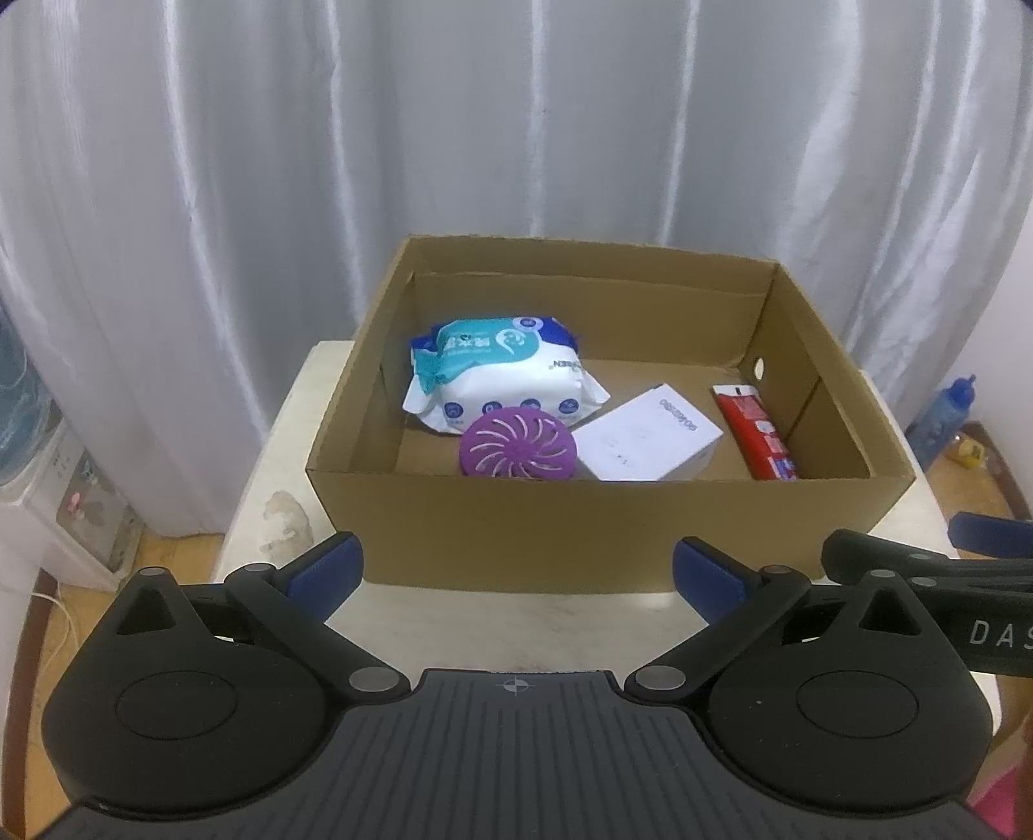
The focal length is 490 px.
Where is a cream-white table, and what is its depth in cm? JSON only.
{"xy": [285, 466], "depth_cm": 32.2}
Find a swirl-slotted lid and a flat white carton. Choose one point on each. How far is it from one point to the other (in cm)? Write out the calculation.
Swirl-slotted lid: at (518, 446), depth ≈ 26.8 cm
Flat white carton: at (649, 440), depth ≈ 29.2 cm
Difference across the image ≈ 8.1 cm
Depth difference = 29.2 − 26.8 = 2.4 cm
Distance = √(difference across the image² + depth difference²) = √(8.1² + 2.4²) = 8.4 cm
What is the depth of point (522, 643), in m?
0.242
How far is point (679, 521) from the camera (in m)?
0.203
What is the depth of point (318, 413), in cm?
36.1
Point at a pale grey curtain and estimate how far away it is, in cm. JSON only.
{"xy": [259, 194], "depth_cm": 39.3}
